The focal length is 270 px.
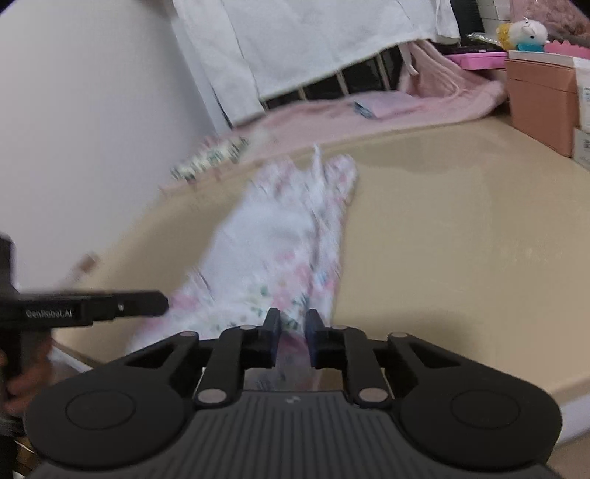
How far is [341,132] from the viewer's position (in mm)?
557

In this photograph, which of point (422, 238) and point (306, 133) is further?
point (306, 133)

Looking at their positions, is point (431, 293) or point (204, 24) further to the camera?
point (204, 24)

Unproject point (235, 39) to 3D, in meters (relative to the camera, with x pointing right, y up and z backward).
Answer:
(-0.176, 0.613, -0.612)

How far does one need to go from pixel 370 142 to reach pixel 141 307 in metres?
0.46

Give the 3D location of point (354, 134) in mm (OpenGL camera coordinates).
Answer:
(120, 236, -517)

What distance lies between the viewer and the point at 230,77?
0.68 m

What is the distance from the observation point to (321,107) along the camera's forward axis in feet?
2.35

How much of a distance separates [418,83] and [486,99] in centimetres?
25.7

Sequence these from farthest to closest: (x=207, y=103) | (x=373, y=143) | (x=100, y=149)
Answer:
(x=207, y=103) > (x=100, y=149) > (x=373, y=143)

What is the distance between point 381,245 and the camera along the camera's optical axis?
0.23 metres

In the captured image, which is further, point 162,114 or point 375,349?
point 162,114

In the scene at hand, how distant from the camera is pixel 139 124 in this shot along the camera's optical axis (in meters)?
0.64

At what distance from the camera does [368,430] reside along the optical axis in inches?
1.76

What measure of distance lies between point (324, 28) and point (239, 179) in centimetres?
49.8

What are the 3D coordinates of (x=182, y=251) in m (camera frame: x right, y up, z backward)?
(-0.157, -0.002, -0.358)

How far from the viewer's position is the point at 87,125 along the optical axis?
0.48 m

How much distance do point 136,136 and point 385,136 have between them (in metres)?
0.65

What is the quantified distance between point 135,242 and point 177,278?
25.8cm

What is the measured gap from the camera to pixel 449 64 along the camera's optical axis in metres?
0.46

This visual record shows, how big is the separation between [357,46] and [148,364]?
77.2 centimetres

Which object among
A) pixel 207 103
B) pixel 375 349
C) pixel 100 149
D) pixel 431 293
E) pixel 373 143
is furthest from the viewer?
pixel 207 103

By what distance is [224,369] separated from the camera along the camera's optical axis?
0.07 metres
